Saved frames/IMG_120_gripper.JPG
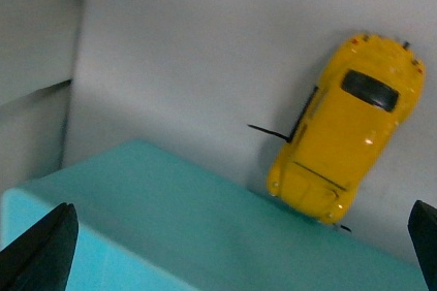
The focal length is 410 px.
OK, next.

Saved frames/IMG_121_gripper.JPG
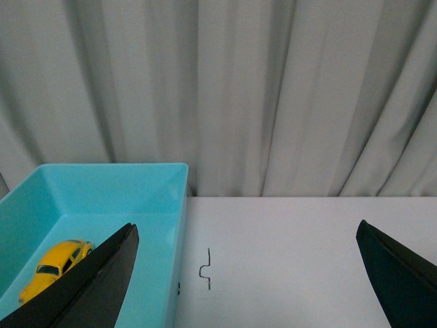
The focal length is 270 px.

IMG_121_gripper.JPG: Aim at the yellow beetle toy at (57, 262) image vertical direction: Down
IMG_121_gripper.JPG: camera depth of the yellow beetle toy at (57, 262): 0.345 m
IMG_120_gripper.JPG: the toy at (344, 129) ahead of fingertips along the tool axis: 0.084 m
